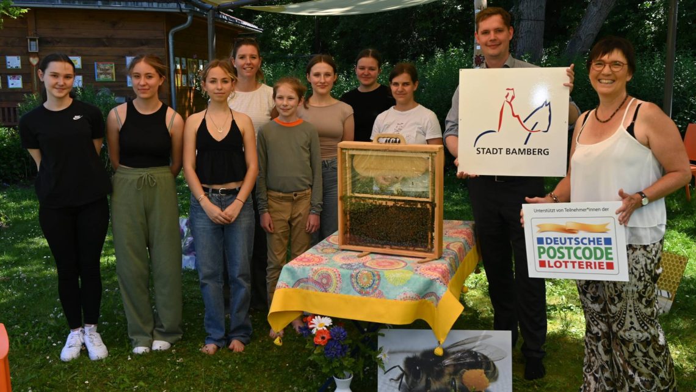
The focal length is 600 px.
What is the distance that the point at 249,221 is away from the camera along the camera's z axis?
12.8 feet

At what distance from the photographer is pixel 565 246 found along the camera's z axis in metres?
2.71

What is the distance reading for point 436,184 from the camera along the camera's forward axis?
301 centimetres

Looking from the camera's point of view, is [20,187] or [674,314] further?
[20,187]

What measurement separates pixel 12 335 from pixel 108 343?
0.87 metres

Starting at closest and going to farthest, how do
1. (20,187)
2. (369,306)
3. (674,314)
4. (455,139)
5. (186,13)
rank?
(369,306)
(455,139)
(674,314)
(20,187)
(186,13)

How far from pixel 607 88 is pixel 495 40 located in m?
0.79

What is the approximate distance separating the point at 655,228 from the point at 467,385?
3.91 ft

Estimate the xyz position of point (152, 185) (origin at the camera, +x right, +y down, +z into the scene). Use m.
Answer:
(-1.23, -0.07, 3.81)

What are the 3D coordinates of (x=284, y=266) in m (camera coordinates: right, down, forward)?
(-0.32, 0.36, 3.07)

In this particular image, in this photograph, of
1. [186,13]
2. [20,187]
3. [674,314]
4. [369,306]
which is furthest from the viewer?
[186,13]

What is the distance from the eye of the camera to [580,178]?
9.37ft

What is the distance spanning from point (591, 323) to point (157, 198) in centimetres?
263

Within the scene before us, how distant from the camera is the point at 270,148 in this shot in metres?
3.98

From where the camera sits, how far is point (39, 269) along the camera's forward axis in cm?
613

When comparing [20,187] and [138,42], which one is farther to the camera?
[138,42]

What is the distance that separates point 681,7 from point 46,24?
16785 millimetres

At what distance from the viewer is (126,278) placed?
13.0 feet

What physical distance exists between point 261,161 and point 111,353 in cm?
162

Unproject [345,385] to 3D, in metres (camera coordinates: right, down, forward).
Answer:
(-0.01, 1.00, 3.20)

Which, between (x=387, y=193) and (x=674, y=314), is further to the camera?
(x=674, y=314)

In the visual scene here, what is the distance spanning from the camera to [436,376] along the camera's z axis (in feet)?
10.3

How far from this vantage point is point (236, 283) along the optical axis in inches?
157
